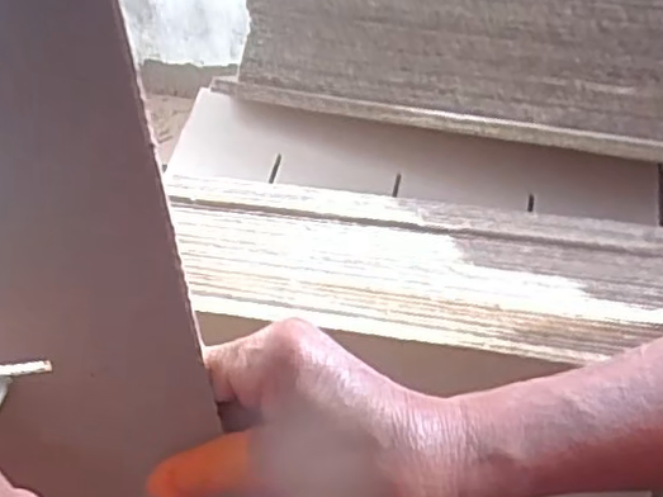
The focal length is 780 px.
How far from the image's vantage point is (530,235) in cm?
51.9

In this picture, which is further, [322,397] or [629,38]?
[629,38]

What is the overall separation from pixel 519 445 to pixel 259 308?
19.8 cm

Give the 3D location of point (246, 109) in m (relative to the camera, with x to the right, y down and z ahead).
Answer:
(-0.070, -0.114, 0.631)

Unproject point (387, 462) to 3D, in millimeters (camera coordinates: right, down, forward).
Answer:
(19, 75, 283)

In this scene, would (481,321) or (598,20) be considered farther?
(598,20)

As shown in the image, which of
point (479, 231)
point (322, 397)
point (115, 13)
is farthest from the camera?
point (479, 231)

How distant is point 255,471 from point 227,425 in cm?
2.8

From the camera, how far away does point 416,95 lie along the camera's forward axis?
0.624 metres

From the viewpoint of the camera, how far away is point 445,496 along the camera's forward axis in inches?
11.30

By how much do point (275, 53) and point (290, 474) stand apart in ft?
1.380

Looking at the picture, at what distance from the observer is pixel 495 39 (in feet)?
2.031

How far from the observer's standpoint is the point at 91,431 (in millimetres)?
303

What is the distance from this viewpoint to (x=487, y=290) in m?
0.476

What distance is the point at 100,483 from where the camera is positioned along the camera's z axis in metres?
0.314

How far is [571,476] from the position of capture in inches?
11.72

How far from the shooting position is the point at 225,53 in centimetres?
98.7

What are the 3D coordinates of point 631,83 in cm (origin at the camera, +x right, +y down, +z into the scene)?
(21.8, -12.3, 60.0)

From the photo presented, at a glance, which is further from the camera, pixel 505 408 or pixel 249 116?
pixel 249 116

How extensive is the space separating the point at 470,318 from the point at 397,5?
300mm

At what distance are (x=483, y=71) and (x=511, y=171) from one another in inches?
3.32

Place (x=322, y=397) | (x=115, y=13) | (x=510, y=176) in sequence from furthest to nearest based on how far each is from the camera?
1. (x=510, y=176)
2. (x=322, y=397)
3. (x=115, y=13)

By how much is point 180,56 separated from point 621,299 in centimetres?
69.7
